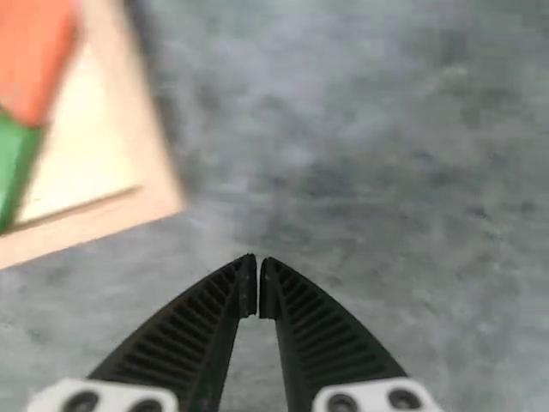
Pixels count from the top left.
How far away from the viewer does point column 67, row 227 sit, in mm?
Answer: Depth: 123 mm.
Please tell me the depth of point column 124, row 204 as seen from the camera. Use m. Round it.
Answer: 0.12 m from the camera.
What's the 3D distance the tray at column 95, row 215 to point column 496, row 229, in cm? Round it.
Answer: Somewhere around 13 cm.
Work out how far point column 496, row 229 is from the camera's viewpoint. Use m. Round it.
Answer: 0.13 m or so.
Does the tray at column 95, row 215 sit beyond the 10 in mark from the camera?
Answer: no
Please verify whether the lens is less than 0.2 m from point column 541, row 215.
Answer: yes
